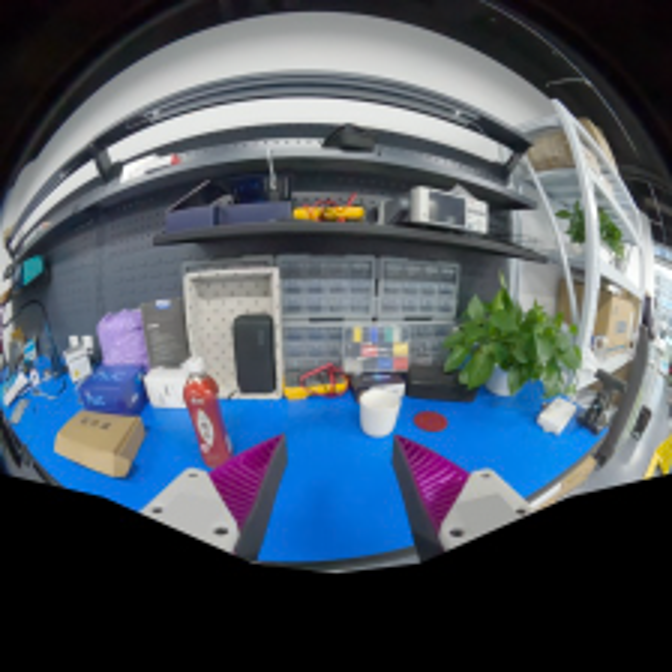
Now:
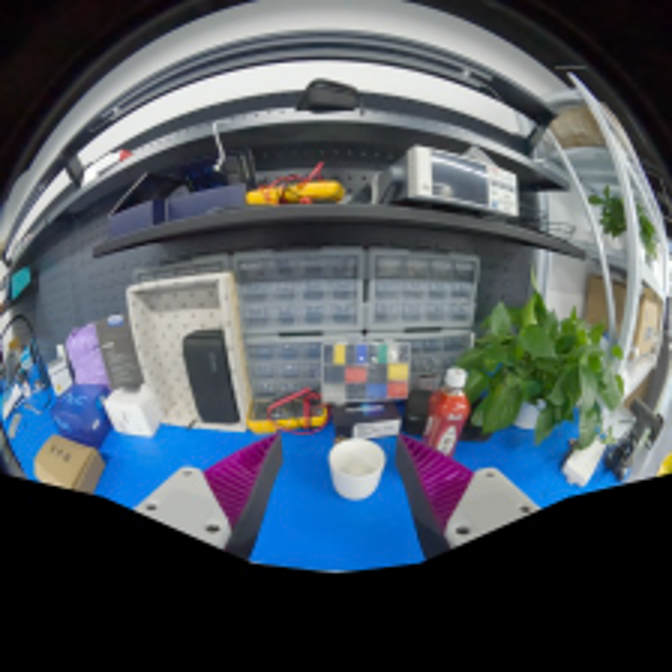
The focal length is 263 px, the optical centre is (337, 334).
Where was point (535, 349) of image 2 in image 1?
[502, 325]
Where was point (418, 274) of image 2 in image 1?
[414, 276]
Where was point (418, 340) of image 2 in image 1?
[414, 326]
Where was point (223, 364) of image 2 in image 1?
[269, 340]
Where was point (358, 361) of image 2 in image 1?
[371, 340]
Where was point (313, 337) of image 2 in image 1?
[336, 322]
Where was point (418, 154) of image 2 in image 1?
[420, 192]
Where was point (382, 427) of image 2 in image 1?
[391, 390]
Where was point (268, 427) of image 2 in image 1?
[301, 393]
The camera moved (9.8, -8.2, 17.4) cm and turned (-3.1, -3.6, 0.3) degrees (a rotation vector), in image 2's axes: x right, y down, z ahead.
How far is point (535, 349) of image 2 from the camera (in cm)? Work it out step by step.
Same point in image 1: (502, 325)
Lens distortion: too large to triangulate
Depth ≈ 37.9 cm
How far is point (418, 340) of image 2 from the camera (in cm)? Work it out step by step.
Same point in image 1: (414, 326)
Lens distortion: small
Without the rotation = (414, 326) rotated by (3.1, 3.6, -0.3) degrees = (433, 311)
Disparity in y = 311 − 340 = -29 px
Pixels from centre = 311 − 334 = -23 px
Depth = (focal length × move down − pixels from centre × move ahead) / disparity = (263 × (-8.2) − (-23) × 17.4) / (-29) = (-2156.6 − (-400.2)) / (-29) = -1756.4 / (-29) = 60.6 cm
